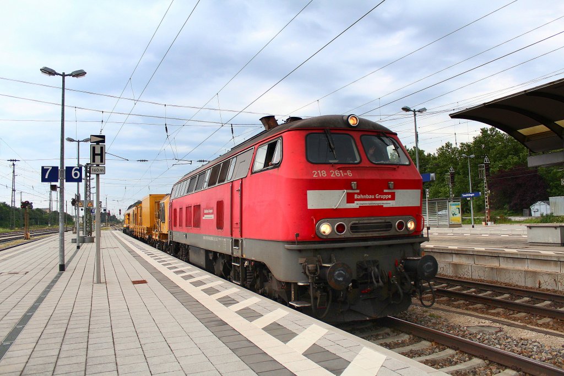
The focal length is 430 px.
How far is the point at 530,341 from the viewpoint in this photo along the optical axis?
649 centimetres

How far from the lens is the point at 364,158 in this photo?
7.45 meters

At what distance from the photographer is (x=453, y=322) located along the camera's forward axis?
7832mm

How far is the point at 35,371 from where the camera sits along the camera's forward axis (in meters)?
4.36

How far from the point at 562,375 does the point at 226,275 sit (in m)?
8.09

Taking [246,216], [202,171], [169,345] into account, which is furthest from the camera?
[202,171]

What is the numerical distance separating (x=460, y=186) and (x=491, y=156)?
7.31m

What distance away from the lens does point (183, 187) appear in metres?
16.3

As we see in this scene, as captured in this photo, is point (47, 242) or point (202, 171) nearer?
point (202, 171)

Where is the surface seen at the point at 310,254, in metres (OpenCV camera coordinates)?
(0.46, 1.06, 6.75)

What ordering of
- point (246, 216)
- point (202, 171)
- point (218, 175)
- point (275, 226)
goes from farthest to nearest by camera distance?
1. point (202, 171)
2. point (218, 175)
3. point (246, 216)
4. point (275, 226)

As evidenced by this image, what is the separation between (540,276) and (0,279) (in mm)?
14465

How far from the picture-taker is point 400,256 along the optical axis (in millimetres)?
7391

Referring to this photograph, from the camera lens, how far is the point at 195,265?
659 inches

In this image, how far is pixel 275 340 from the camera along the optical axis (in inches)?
209

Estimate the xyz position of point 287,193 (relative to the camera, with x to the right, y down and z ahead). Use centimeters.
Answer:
(9, 9, 686)

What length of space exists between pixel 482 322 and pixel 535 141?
8.61m

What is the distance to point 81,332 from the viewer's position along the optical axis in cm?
595

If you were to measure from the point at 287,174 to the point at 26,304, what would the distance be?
5667 millimetres

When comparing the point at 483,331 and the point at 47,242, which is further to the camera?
the point at 47,242

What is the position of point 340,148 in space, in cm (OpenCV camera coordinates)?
(102, -69, 742)

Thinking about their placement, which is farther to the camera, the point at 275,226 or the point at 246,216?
the point at 246,216

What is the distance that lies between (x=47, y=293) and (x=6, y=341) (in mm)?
4195
